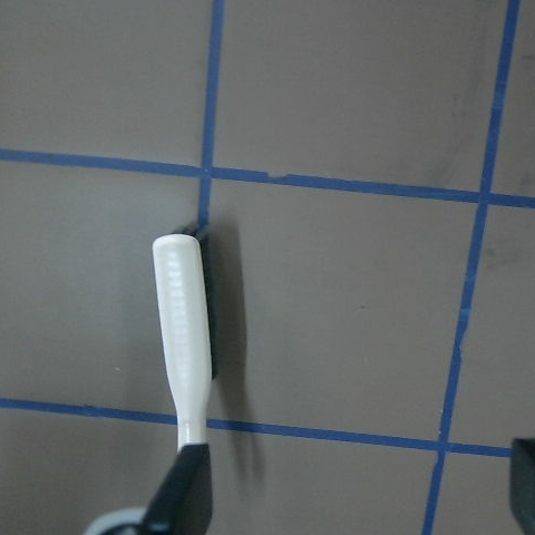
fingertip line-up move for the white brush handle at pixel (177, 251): 5 inches left and 2 inches up
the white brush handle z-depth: 16 inches
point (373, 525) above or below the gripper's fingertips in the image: below
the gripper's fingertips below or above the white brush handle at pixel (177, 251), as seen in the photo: below
